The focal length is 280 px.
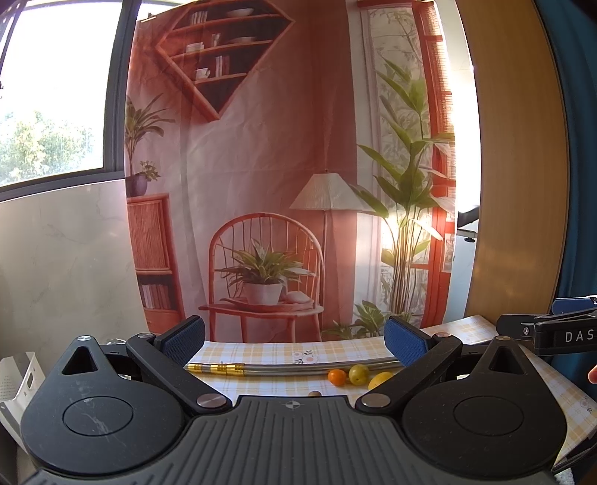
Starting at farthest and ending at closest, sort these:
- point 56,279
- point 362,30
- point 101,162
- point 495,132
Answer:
point 101,162 > point 56,279 > point 362,30 > point 495,132

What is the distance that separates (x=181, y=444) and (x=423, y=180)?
997mm

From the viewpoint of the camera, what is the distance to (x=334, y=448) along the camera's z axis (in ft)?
0.15

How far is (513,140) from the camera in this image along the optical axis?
59.2 cm

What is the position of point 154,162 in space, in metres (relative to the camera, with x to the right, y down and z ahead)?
(-0.503, -0.325, 0.888)

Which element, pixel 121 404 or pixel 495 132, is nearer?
pixel 121 404

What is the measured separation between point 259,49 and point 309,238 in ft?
2.29

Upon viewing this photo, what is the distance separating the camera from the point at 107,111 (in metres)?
1.05

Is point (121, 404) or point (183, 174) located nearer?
point (121, 404)

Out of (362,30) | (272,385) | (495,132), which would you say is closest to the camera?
(272,385)

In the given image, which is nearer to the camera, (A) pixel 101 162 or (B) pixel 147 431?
(B) pixel 147 431

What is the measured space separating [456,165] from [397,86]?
349 mm

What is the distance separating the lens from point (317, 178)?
88.7 centimetres

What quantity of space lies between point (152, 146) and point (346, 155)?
27.17 inches

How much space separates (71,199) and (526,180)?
1.70m

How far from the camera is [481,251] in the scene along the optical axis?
2.496 ft

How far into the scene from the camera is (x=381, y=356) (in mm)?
644

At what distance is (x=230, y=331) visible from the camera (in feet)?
3.44

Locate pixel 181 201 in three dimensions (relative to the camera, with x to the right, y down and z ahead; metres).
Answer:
(-0.395, -0.178, 0.920)

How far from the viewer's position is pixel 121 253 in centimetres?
112.2

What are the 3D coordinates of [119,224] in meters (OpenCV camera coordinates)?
(-0.794, -0.128, 1.097)

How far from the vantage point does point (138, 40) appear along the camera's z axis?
0.76 meters

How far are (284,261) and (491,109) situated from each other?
879mm
